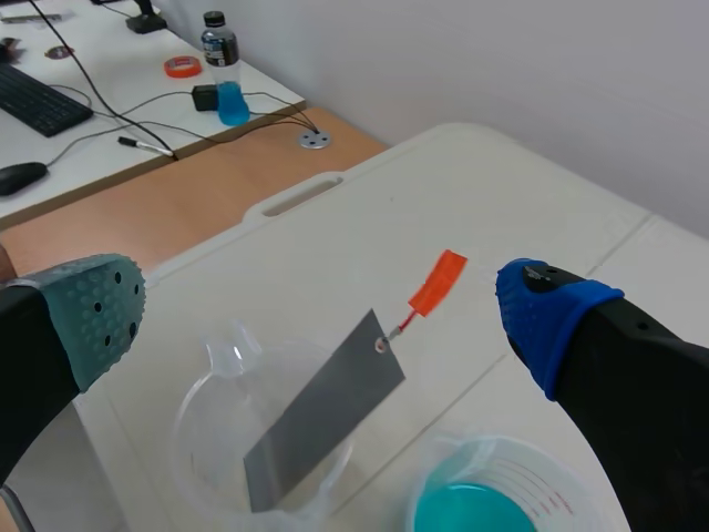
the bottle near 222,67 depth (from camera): 873 mm
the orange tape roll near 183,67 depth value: 1126 mm
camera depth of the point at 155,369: 338 mm
